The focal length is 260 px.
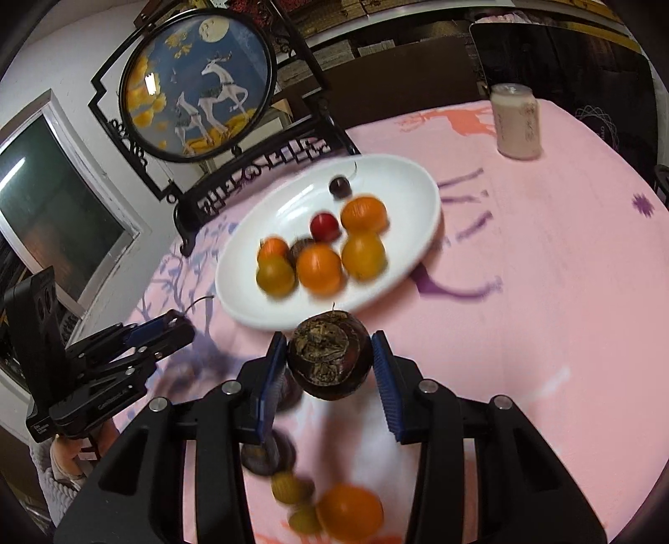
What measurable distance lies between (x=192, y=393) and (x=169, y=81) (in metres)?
0.486

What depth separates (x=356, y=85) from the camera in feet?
2.801

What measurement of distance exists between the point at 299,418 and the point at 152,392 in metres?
0.229

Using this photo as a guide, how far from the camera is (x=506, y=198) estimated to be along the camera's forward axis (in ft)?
0.679

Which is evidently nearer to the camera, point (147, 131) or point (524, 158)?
point (524, 158)

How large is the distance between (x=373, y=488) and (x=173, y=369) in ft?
0.844

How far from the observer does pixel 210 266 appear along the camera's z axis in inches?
14.51

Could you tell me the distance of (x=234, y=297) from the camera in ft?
0.818

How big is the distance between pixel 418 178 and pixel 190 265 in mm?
402

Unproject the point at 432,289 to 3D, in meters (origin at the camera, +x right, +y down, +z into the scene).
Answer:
(0.079, 0.012, 0.189)

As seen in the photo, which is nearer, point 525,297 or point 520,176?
point 525,297

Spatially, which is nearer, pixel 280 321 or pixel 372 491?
pixel 372 491

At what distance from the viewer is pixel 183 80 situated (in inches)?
11.59

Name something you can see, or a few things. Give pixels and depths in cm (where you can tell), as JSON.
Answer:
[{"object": "pale can", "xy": [517, 121], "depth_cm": 19.8}, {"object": "brown water chestnut", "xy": [329, 359]}]

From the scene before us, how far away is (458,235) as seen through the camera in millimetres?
208

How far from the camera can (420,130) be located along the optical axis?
0.378 meters

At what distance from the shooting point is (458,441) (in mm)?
49

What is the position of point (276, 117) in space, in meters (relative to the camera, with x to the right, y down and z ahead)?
(-0.256, -0.730, 1.029)
